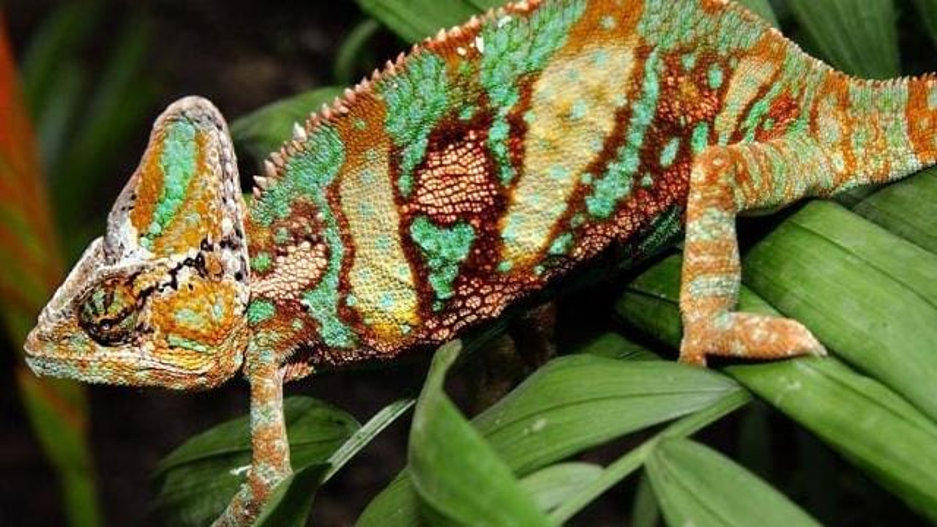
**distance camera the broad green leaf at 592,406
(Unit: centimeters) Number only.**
53.1

